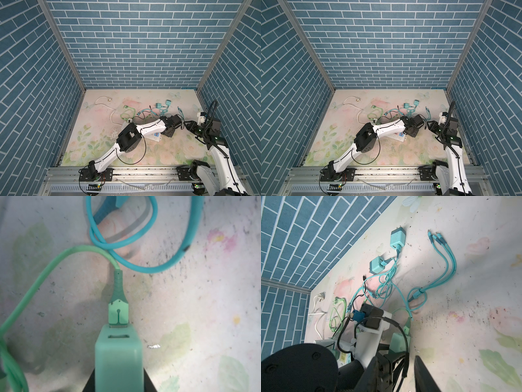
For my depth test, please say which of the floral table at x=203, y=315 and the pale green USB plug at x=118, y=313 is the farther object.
The floral table.
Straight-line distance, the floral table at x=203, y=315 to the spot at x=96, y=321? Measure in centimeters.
10 centimeters.
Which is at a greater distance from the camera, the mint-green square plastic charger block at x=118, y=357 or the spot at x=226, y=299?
The spot at x=226, y=299.
